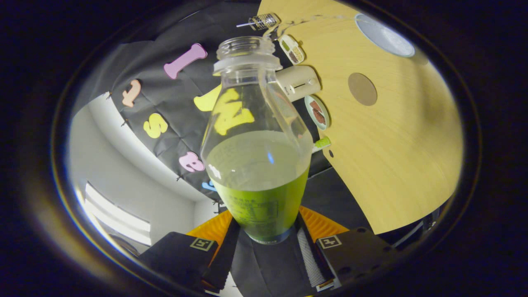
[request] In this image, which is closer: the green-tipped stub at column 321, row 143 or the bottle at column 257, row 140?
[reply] The bottle.
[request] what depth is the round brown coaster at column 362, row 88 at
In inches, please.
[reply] 9.3 in.
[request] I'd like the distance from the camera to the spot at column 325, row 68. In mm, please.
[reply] 336 mm.
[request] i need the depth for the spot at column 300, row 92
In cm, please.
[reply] 40.4 cm.
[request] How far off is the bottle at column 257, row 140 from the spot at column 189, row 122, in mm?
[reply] 926 mm.
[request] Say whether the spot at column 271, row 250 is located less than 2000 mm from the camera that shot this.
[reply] Yes.
